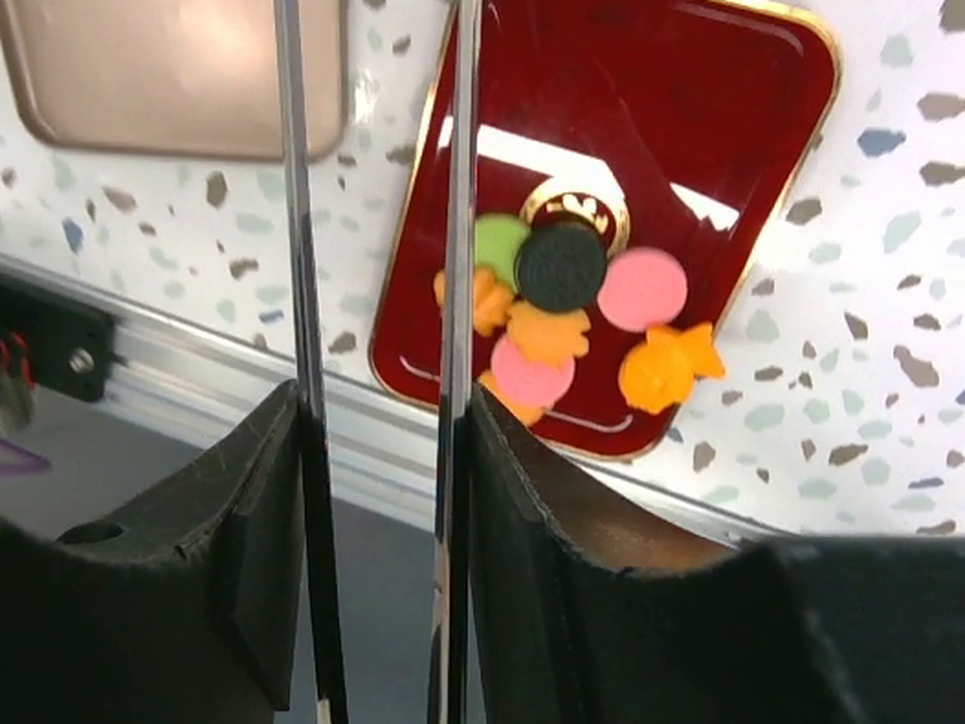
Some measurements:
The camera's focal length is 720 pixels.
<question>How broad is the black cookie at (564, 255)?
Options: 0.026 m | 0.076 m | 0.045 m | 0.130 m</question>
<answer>0.045 m</answer>
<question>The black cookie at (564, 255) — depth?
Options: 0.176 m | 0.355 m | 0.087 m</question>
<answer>0.355 m</answer>
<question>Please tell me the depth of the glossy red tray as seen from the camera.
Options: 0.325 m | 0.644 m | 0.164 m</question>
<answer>0.325 m</answer>
